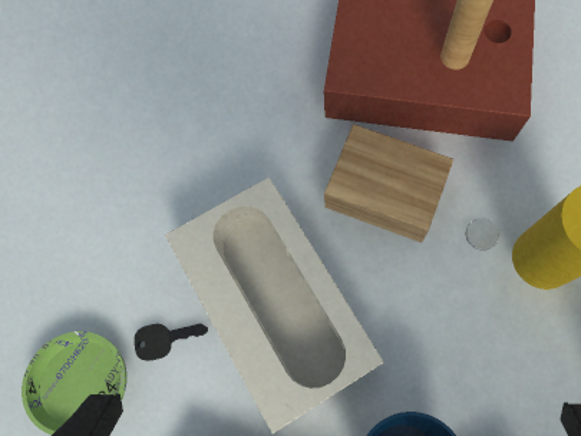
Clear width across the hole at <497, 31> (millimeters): 17
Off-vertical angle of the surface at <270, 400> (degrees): 90
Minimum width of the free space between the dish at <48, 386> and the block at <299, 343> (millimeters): 53
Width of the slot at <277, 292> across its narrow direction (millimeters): 32
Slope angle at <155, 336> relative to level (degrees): 0
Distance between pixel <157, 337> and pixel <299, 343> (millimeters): 80
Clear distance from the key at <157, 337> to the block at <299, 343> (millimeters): 7
